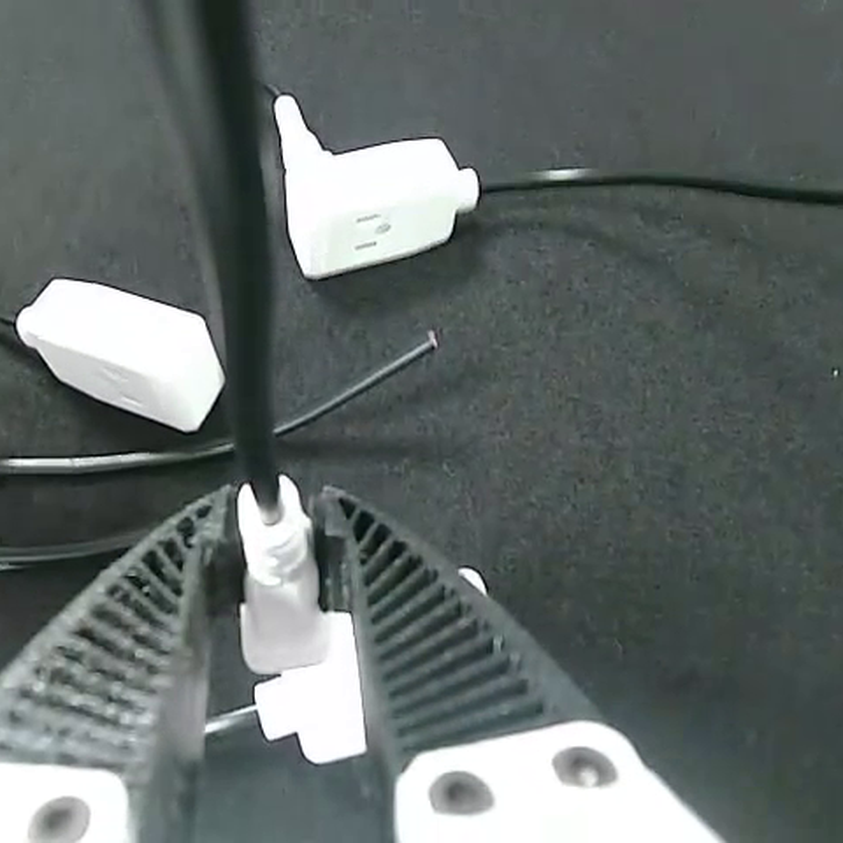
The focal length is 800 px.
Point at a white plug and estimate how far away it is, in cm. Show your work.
Pixel: (281, 606)
Edge pixels: (244, 575), (316, 573)
Size in pixels = √((316 - 244)² + (575 - 573)²) = 72 px
Real size ≈ 1.1 cm
Depth = focal length × real size / size in pixels = 800 × 1.1 / 72 = 12.2 cm
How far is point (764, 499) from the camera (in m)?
0.201
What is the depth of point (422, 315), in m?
0.233
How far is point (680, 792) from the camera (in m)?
0.172
